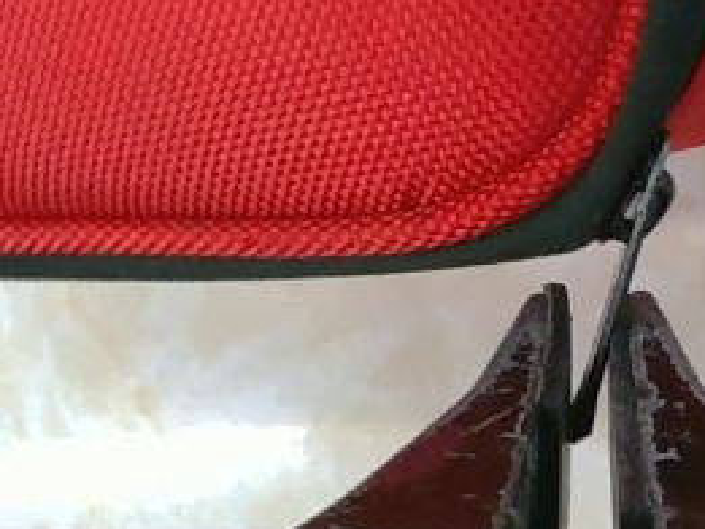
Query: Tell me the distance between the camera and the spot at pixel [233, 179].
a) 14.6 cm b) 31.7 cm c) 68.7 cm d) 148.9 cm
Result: a
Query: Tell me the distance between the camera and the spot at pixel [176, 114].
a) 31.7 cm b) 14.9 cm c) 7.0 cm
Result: b
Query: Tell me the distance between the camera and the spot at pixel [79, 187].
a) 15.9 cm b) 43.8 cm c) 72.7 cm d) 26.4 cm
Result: a
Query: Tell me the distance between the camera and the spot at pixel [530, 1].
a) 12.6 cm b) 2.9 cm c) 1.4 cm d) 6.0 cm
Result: a
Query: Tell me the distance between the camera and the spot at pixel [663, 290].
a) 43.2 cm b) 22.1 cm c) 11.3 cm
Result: b
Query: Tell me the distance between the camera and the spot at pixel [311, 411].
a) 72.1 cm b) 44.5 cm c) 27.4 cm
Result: c
